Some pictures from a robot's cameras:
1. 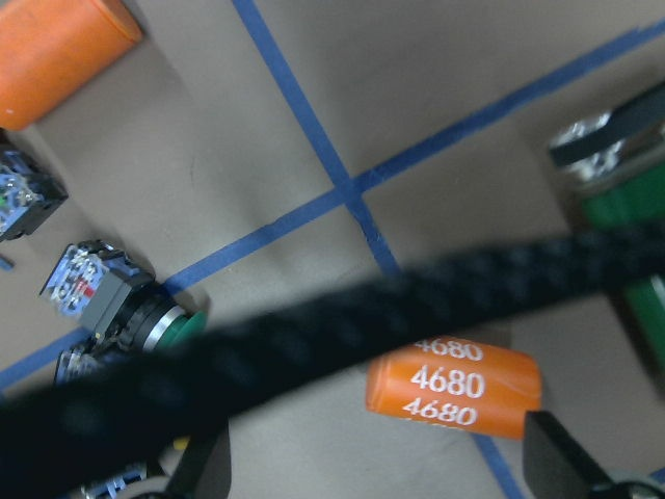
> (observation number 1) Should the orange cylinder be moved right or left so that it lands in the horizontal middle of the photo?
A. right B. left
B
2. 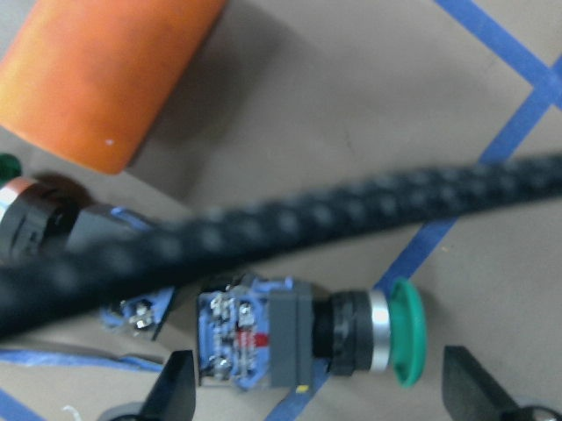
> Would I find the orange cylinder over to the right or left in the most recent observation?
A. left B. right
A
